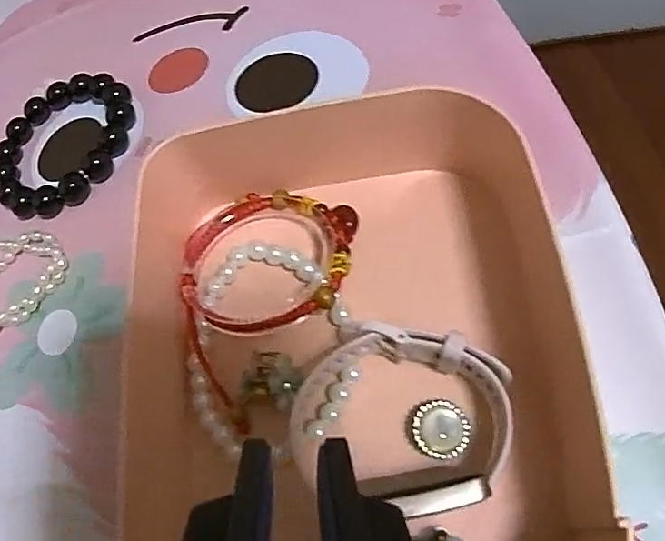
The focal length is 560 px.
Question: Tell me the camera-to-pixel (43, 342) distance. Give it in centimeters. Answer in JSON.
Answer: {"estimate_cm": 21.1}

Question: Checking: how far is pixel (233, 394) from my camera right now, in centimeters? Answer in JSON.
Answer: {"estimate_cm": 18.3}

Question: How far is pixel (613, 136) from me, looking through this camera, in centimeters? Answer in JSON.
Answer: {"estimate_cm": 98.0}

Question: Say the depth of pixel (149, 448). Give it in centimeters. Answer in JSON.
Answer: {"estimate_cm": 15.0}

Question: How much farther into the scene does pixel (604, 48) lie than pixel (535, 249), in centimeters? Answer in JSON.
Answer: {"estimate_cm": 91.5}

